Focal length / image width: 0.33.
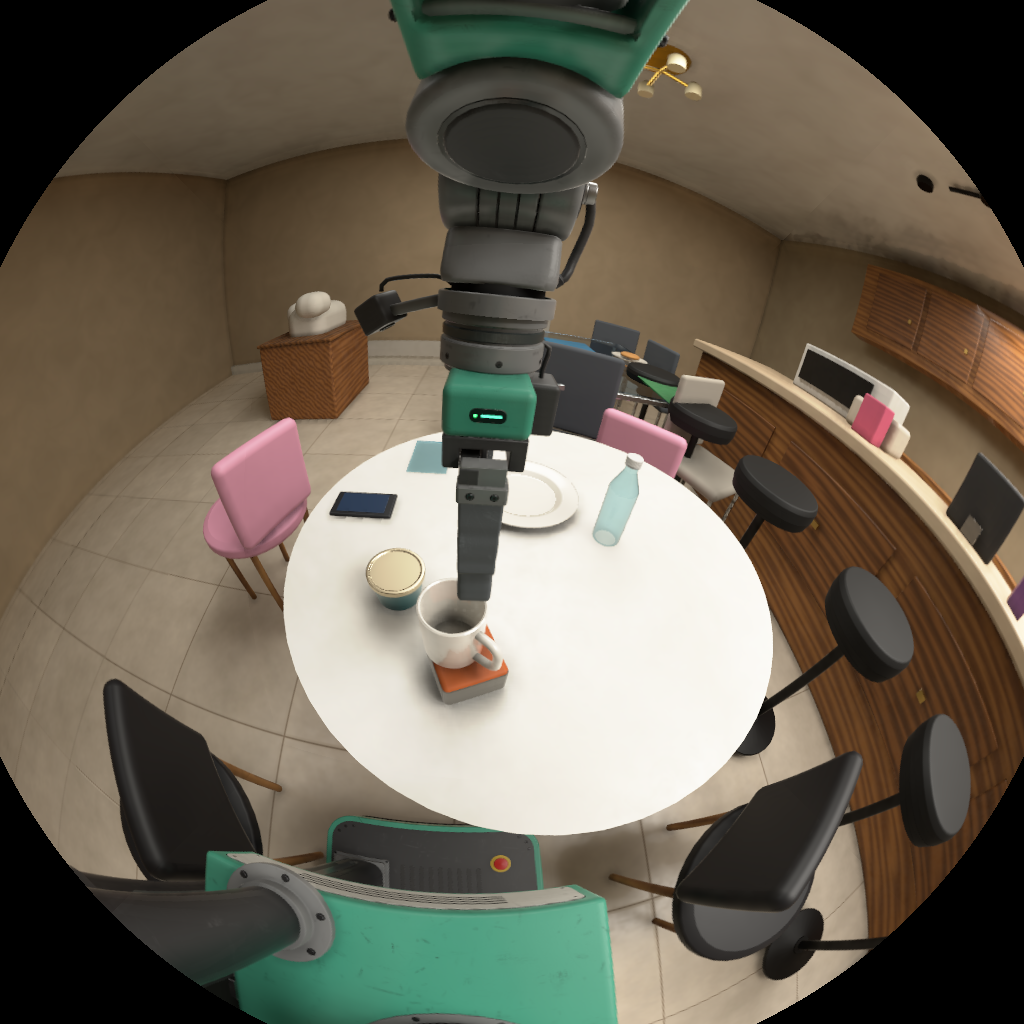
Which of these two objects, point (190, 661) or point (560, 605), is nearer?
point (560, 605)

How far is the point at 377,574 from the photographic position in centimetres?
48.9

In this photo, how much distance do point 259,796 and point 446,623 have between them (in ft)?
3.551

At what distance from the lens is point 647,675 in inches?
18.38

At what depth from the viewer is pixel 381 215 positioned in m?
2.681

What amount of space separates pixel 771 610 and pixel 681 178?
4530mm

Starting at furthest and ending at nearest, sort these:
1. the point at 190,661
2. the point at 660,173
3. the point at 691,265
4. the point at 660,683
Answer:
the point at 691,265 > the point at 660,173 > the point at 190,661 > the point at 660,683

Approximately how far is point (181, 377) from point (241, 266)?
167.8cm

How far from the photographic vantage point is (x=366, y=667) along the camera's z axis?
0.426 metres

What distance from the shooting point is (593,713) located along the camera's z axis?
0.415m

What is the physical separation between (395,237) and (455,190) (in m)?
4.310

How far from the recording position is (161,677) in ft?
2.502

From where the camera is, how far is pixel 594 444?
1.052m

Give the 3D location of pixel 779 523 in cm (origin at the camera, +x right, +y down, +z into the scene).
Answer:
(91.2, 3.9, 91.8)

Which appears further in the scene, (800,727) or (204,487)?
(204,487)

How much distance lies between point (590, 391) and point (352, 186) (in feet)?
13.134

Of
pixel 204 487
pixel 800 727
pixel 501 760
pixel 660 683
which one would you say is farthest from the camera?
pixel 204 487

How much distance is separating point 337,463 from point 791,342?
537.7 centimetres

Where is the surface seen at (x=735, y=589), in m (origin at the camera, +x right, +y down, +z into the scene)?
(0.491, 0.170, 0.627)

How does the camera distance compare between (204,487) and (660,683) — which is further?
(204,487)

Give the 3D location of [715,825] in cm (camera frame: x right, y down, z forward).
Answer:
(44.6, 68.6, 42.4)

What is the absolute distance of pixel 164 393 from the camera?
7.487ft

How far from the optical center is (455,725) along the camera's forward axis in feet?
1.258
